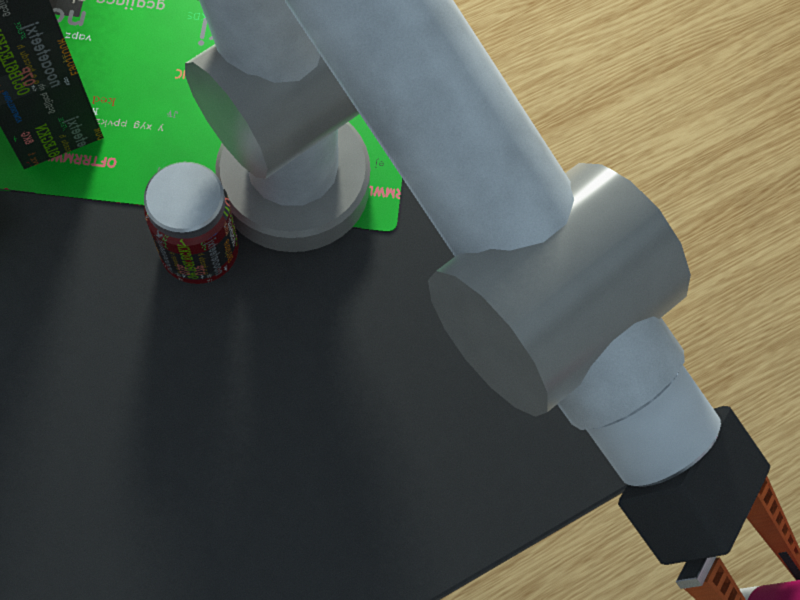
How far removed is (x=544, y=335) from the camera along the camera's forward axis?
56.6cm

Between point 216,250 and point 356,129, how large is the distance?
185 mm

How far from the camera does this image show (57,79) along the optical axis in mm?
868

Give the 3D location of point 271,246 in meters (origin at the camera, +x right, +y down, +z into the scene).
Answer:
(-0.106, -0.044, 0.924)

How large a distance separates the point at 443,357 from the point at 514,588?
2.638 feet

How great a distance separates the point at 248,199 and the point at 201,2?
21.3 centimetres

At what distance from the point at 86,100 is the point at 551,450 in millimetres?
466

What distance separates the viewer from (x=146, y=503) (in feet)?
2.793

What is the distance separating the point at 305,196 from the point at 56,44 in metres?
0.218

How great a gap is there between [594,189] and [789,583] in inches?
10.48

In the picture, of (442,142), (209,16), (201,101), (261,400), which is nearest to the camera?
(442,142)

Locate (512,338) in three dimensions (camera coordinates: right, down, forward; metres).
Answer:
(0.057, 0.019, 0.568)

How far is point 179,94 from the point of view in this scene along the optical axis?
0.985 meters

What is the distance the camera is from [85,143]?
3.146ft

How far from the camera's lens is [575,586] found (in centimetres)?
161.3

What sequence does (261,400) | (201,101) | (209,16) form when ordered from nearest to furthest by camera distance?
(209,16)
(201,101)
(261,400)

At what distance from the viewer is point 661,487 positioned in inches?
24.08

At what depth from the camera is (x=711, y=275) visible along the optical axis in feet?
5.930

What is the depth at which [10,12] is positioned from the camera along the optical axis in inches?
30.77

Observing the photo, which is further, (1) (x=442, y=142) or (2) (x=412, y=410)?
(2) (x=412, y=410)

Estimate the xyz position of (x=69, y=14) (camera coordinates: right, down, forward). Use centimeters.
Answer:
(-29.7, -25.7, 101.1)

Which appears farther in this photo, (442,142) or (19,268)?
(19,268)
